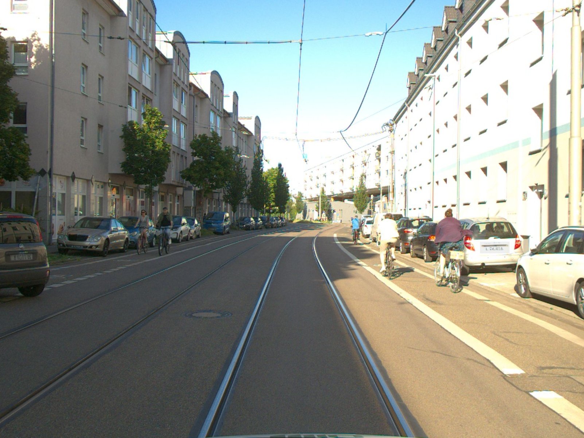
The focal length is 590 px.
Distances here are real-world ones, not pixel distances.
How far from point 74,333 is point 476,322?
5.86 metres

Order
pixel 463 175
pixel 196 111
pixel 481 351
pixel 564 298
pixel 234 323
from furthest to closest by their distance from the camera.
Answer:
pixel 196 111, pixel 463 175, pixel 564 298, pixel 234 323, pixel 481 351

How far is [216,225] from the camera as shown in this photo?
5035 centimetres

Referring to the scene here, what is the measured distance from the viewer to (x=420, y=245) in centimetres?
2345

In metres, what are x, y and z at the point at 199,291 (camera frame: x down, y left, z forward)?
(1.39, 1.87, 11.94)

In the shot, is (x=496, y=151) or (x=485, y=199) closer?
(x=496, y=151)

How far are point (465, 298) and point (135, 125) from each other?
25338 mm

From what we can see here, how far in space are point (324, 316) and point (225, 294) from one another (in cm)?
290

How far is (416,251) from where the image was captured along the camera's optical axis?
24.5 m

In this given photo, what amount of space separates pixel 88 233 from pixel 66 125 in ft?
28.4

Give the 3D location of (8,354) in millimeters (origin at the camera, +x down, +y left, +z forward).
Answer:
(1405, 3081, 6370)

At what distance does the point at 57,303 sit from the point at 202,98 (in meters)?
50.5

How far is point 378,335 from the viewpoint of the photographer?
793cm

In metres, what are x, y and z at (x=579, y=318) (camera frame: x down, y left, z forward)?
(1.55, -4.69, 9.69)

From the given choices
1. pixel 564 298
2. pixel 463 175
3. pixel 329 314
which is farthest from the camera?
pixel 463 175

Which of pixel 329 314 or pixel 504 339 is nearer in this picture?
pixel 504 339

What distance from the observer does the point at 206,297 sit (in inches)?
433

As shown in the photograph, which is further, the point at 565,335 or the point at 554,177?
the point at 554,177

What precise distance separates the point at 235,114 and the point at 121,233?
4874 centimetres

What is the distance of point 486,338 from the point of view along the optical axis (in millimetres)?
7776

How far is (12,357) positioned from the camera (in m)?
6.33

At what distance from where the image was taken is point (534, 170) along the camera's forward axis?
21176 millimetres

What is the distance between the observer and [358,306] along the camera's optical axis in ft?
33.6
